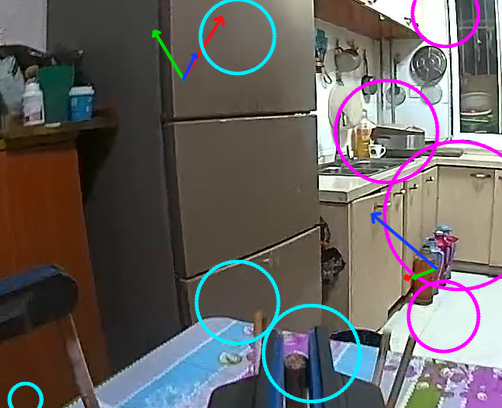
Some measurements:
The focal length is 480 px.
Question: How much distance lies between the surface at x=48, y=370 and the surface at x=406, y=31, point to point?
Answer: The distance is about 9.8 feet.

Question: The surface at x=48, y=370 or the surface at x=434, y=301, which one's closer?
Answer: The surface at x=48, y=370 is closest.

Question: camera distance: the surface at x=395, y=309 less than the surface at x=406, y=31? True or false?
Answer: True

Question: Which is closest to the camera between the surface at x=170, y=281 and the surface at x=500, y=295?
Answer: The surface at x=170, y=281, it seems.

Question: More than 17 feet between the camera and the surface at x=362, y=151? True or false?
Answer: False

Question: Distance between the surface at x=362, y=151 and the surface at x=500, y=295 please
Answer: Straight line: 4.2 feet.

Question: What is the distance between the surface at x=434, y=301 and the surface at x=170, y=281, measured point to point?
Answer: I'd say 6.7 feet.

